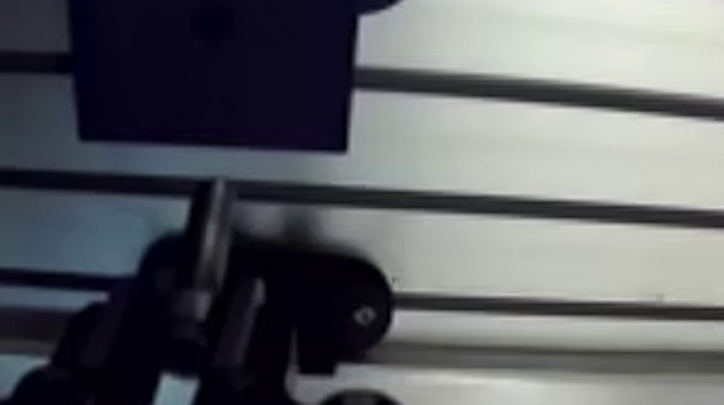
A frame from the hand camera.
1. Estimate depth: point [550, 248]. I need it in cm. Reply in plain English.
It's roughly 36.2 centimeters from the lens.
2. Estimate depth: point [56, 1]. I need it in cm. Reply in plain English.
It's roughly 29.7 centimeters from the lens.
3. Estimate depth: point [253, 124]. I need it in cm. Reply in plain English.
It's roughly 24.7 centimeters from the lens.
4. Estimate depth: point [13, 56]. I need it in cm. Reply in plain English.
It's roughly 31.2 centimeters from the lens.
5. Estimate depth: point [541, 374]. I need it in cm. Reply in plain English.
It's roughly 39.2 centimeters from the lens.
